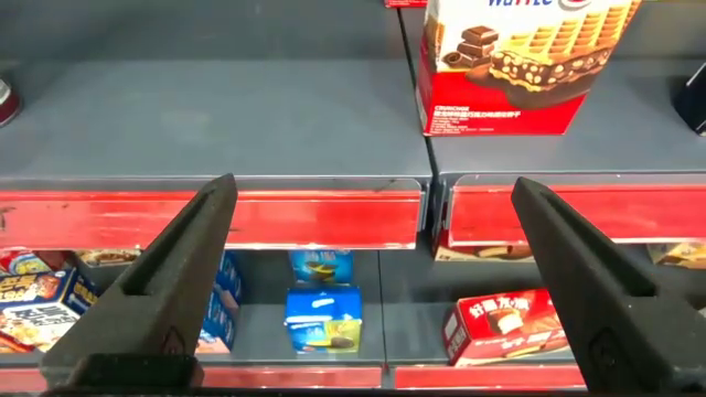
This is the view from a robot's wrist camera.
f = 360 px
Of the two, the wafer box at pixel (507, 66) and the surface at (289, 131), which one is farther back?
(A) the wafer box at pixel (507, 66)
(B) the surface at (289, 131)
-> B
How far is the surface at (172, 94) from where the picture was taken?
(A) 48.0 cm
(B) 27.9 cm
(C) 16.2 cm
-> B
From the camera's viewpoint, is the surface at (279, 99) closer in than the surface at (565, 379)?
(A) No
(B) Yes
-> B
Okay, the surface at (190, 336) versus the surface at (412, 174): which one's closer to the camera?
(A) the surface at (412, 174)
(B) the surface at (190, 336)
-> B
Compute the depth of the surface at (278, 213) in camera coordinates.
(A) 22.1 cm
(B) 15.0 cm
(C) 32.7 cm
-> A
